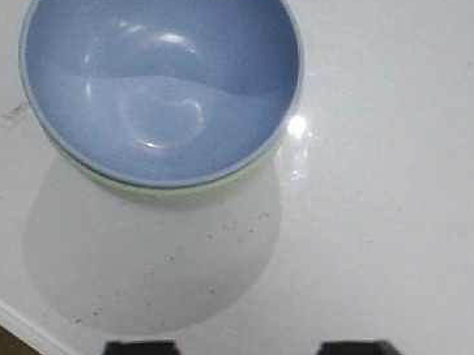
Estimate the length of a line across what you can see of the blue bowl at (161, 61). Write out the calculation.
Real size ≈ 13.4 cm
Opposite edges: (21, 61), (299, 61)
Size in the image = 299 - 21 = 278 px
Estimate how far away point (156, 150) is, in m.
0.362
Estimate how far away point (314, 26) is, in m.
0.416
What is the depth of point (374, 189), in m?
0.367
